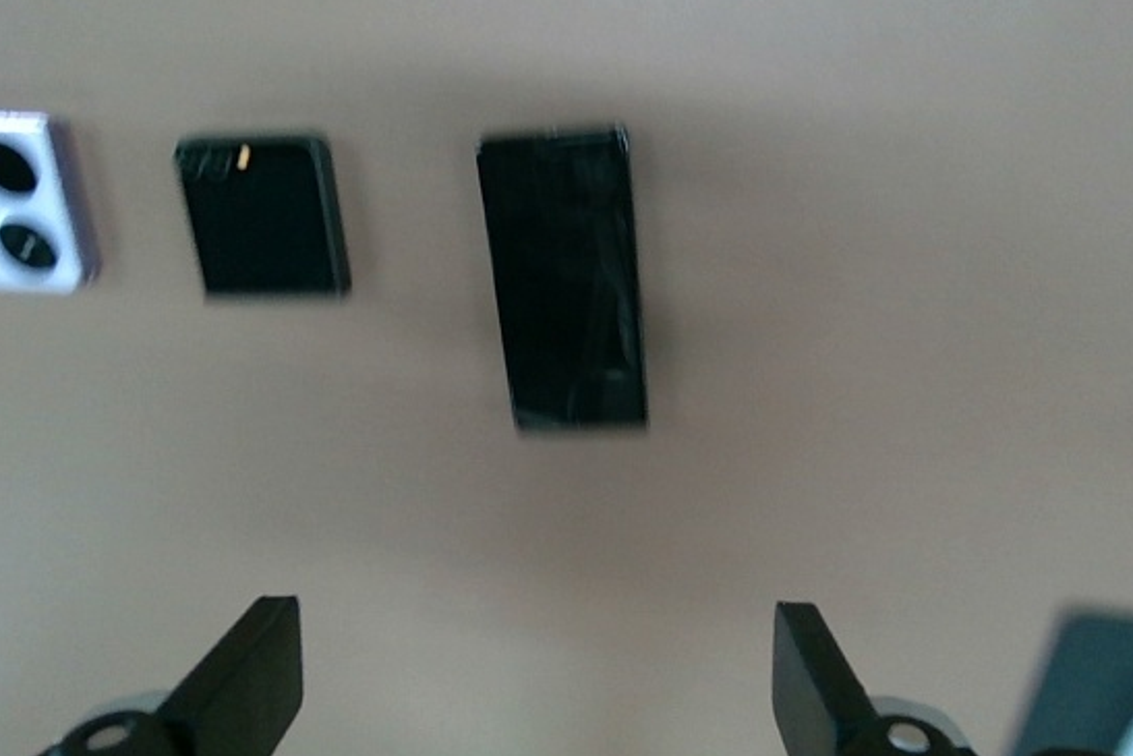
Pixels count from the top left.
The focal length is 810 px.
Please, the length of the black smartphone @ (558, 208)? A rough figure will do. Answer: Approx. 151 millimeters.
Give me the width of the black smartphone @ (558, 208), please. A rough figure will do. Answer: Approx. 69 millimeters.
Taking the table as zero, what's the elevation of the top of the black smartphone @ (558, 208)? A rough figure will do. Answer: Approx. 17 millimeters.
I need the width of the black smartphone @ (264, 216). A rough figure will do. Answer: Approx. 75 millimeters.
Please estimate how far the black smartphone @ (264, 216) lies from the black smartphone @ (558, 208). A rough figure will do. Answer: Approx. 145 millimeters.
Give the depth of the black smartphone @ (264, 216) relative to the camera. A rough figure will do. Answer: Approx. 390 millimeters.
